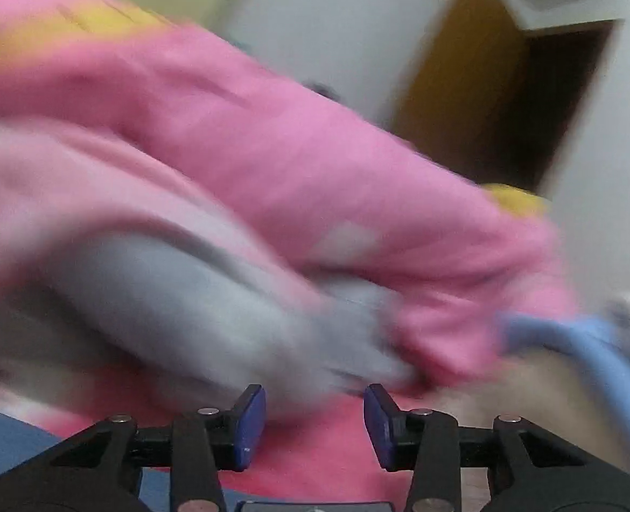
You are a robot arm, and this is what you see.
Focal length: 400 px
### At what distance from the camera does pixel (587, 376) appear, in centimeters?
Approximately 13.7 cm.

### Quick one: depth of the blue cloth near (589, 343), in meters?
The camera is 0.147 m from the blue cloth near (589, 343).

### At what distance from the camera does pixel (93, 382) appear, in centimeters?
I'd say 23.9 cm.

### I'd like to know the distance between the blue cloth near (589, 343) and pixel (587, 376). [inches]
roughly 0.7 in

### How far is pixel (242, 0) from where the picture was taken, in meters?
Looks like 1.837 m.

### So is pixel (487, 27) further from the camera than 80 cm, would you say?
yes

